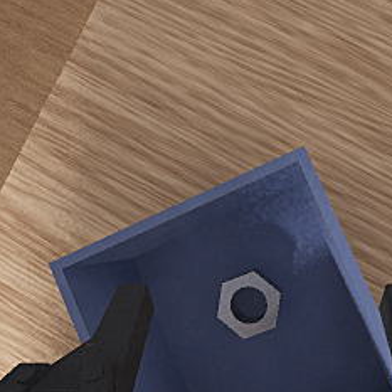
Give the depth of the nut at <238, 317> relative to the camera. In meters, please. 0.252 m
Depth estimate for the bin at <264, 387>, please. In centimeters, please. 25.7 cm
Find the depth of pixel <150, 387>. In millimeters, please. 231 mm
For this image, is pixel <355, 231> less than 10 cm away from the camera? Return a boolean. false
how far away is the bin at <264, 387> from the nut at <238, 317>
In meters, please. 0.056 m
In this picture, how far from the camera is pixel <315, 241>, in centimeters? 25.7 cm
